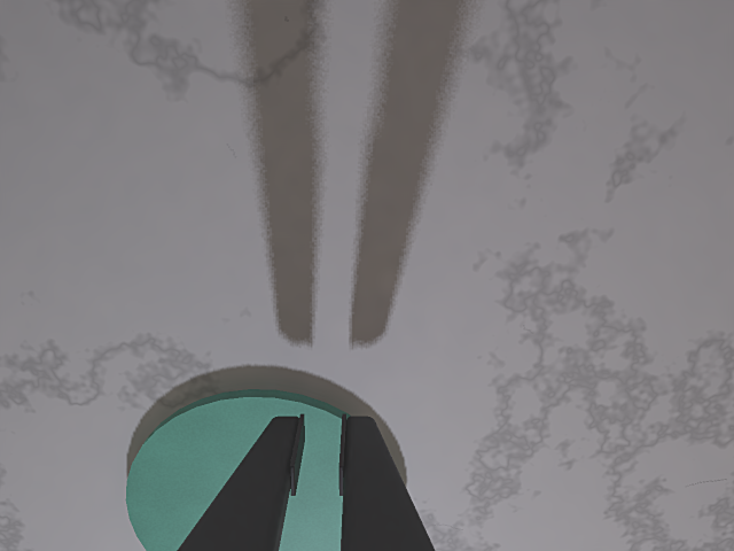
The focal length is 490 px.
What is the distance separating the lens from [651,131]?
0.121 m

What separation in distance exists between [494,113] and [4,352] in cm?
15.3

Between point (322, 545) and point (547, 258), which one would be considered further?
point (322, 545)

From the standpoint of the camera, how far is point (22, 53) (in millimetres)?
114

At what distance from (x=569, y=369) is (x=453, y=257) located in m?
0.051

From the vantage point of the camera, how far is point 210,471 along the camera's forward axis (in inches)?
6.06

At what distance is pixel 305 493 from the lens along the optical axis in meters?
0.157

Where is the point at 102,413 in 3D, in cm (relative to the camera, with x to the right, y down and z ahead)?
(-8.2, 4.3, 15.1)

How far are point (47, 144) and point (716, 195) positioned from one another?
0.171 meters

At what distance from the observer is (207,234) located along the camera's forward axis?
13.0 centimetres

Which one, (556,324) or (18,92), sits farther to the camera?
(556,324)

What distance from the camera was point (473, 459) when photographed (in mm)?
158

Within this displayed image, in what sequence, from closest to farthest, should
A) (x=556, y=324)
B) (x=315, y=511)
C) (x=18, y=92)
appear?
1. (x=18, y=92)
2. (x=556, y=324)
3. (x=315, y=511)

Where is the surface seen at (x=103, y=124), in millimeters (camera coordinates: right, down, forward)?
(-65, -37, 119)

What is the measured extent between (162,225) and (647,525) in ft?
0.608

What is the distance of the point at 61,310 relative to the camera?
138 millimetres

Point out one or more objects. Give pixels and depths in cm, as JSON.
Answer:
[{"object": "coaster", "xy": [212, 454], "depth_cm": 15.1}]

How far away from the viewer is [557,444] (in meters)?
0.156
